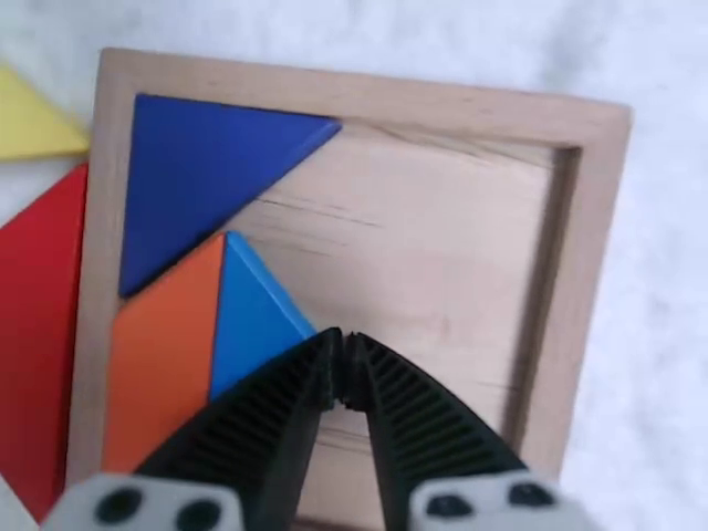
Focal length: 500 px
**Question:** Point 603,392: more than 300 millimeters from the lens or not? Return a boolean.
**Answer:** False

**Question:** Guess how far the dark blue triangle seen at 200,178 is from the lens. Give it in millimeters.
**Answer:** 121 millimeters.

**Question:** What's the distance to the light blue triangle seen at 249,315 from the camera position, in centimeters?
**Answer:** 12.4 centimeters, roughly.

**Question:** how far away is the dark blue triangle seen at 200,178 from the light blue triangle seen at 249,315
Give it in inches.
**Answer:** It comes to 1.4 inches.

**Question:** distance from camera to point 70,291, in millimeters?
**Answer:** About 126 millimeters.

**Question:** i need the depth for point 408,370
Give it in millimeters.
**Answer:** It's 110 millimeters away.

